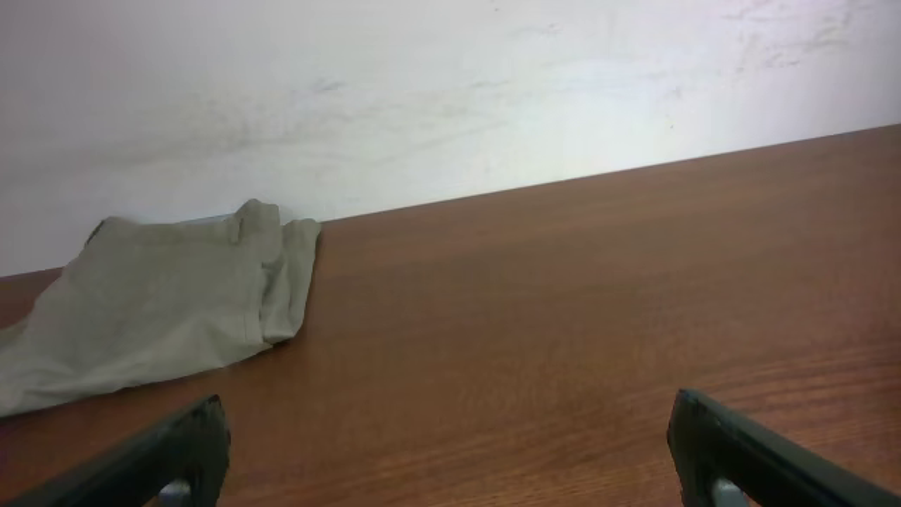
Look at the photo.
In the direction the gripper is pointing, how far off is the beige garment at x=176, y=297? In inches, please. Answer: 12 inches.
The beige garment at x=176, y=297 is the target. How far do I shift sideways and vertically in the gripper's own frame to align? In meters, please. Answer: 0.26 meters to the left and 0.15 meters down.
